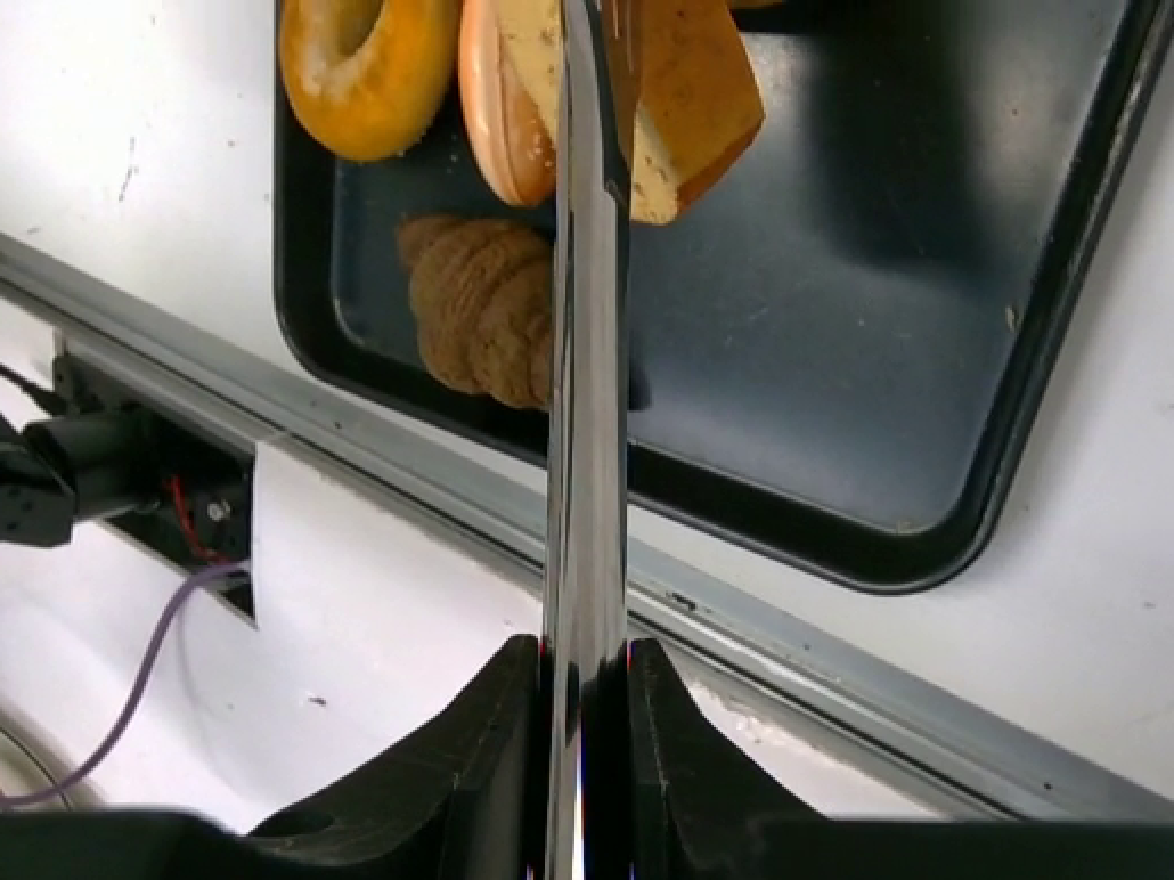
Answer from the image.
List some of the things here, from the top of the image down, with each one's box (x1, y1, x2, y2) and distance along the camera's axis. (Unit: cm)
1. yellow bagel: [278, 0, 460, 162]; 34.4 cm
2. hot dog bun: [458, 0, 556, 207]; 31.1 cm
3. brown croissant: [397, 214, 554, 408]; 33.5 cm

